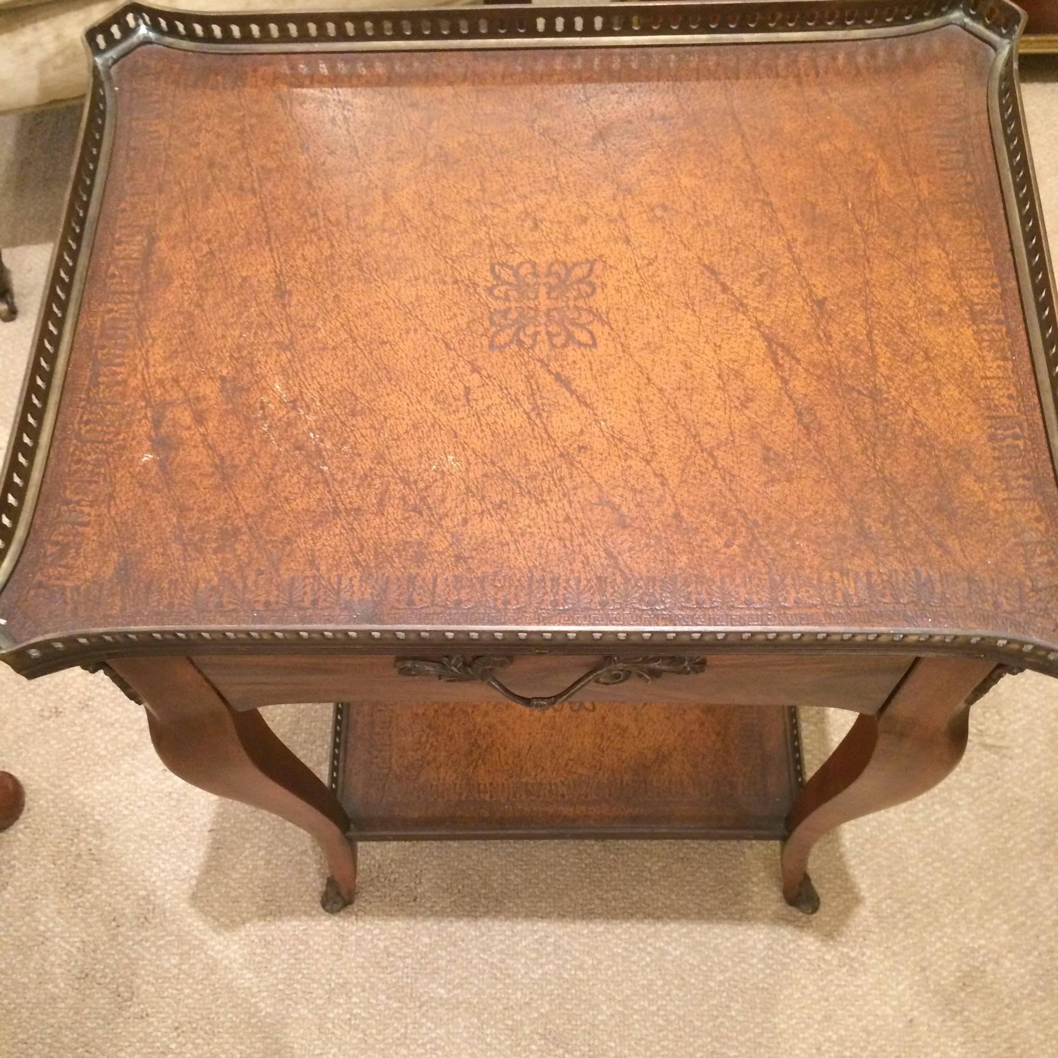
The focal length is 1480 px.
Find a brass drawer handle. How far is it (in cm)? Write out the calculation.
Position in the image: (551, 702)
Opposite edges: (399, 674), (704, 667)
Apparent span = √((704 − 399)² + (674 − 667)²) = 305 px
True span ≈ 15.9 cm
Depth = focal length × true span / apparent span = 1480 × 15.9 / 305 = 77.2 cm
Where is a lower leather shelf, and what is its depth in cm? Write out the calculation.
Position in the image: (566, 770)
Opposite edges: (331, 767), (801, 770)
Apparent span = √((801 − 331)² + (770 − 767)²) = 470 px
True span ≈ 34.7 cm
Depth = focal length × true span / apparent span = 1480 × 34.7 / 470 = 109.3 cm
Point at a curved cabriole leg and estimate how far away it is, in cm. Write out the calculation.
Position in the image: (239, 761)
Opposite edges: (119, 659), (355, 867)
Apparent span = √((355 − 119)² + (867 − 659)²) = 315 px
True span ≈ 18.6 cm
Depth = focal length × true span / apparent span = 1480 × 18.6 / 315 = 87.4 cm
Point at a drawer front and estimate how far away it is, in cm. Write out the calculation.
Position in the image: (559, 675)
Opposite edges: (209, 680), (897, 680)
Apparent span = 897 − 209 = 688 px
True span ≈ 37.2 cm
Depth = focal length × true span / apparent span = 1480 × 37.2 / 688 = 80.0 cm
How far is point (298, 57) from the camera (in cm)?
92.1
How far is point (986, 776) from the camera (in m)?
1.150
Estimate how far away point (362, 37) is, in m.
0.919
